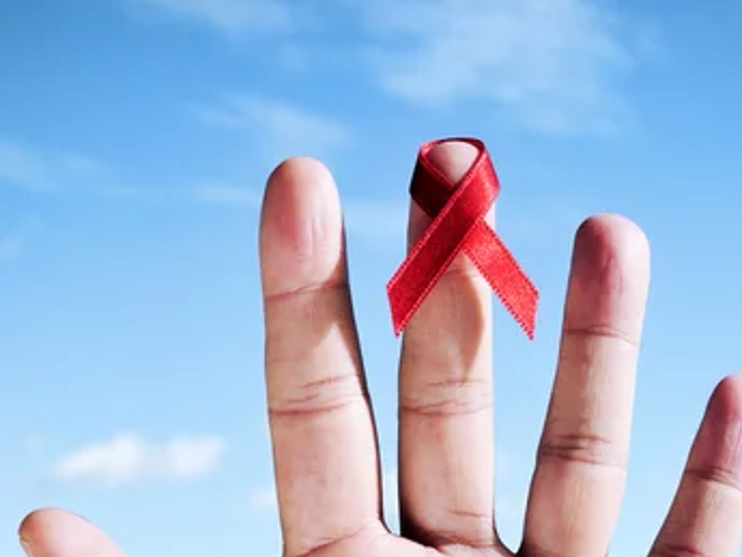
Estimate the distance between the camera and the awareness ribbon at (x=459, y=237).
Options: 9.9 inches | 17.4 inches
17.4 inches

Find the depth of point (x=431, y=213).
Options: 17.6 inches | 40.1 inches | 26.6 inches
17.6 inches

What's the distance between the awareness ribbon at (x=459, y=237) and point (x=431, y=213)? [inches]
0.4 inches

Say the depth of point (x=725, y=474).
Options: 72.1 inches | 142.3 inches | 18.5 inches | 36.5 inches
18.5 inches

